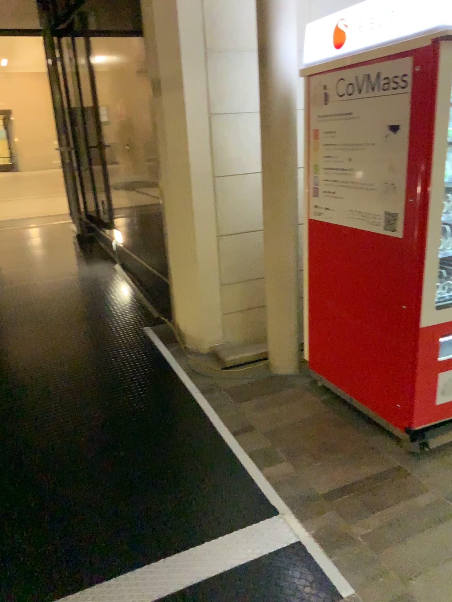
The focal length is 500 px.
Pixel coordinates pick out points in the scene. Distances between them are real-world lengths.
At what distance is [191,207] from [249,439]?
62.5 inches

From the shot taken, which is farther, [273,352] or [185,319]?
[185,319]

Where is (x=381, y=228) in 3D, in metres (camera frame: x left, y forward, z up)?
(-0.73, 2.34, 0.31)

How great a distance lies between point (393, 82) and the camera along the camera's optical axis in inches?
82.9

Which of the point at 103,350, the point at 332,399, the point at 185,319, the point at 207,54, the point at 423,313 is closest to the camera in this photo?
the point at 423,313

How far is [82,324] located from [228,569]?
2.47 metres

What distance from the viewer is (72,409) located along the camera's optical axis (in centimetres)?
280

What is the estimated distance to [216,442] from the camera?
2.49 meters

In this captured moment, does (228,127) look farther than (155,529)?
Yes

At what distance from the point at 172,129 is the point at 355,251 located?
1.50 m

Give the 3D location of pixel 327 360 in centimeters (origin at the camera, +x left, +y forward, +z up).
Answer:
(-61, 298, -39)

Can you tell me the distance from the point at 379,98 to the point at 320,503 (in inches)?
69.8

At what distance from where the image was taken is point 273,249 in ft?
10.0

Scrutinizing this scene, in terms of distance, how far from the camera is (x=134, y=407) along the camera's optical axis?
282 centimetres

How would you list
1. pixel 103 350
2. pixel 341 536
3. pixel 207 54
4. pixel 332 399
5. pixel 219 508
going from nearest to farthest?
1. pixel 341 536
2. pixel 219 508
3. pixel 332 399
4. pixel 207 54
5. pixel 103 350

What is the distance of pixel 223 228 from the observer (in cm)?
350

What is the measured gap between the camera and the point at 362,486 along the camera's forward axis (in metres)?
2.22

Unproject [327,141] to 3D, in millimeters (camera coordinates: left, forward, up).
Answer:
(-532, 2600, 798)

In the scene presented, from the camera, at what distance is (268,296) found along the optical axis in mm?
3168

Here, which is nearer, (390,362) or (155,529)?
(155,529)

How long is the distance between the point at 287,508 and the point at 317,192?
1.63 meters

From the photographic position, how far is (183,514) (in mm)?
2053

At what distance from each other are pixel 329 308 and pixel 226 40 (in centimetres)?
182
